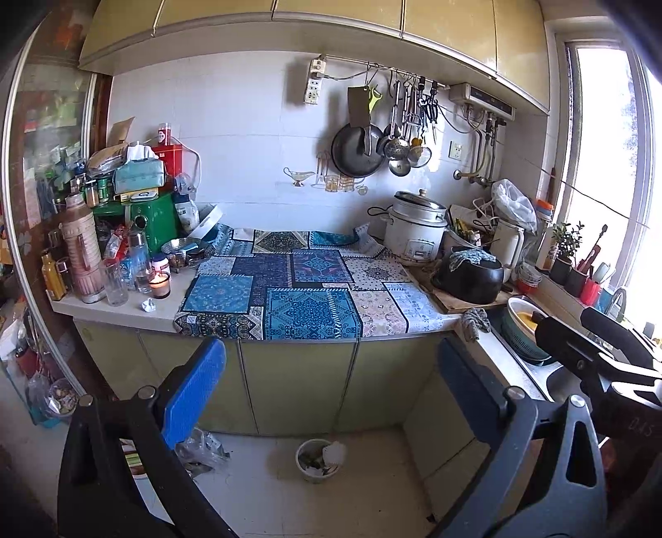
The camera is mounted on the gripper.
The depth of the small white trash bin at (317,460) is 78 centimeters.
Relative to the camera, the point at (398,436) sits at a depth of 100 centimeters.
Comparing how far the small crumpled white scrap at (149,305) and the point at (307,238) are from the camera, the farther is the point at (307,238).
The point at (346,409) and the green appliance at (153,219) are 96 centimeters apart.
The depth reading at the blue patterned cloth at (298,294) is 74 centimeters.
